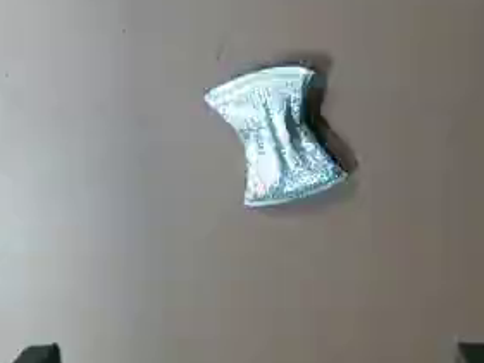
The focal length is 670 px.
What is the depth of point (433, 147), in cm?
59.2
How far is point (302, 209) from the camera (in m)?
0.606
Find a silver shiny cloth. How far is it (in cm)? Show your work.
Location: (290, 167)
Endpoints: (255, 73), (294, 198)
Apparent size = √((294 - 255)² + (198 - 73)²) = 131 px
Actual size ≈ 11.5 cm
Distance from the camera = focal length × actual size / apparent size = 670 × 11.5 / 131 = 58.8 cm
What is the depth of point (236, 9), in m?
0.579
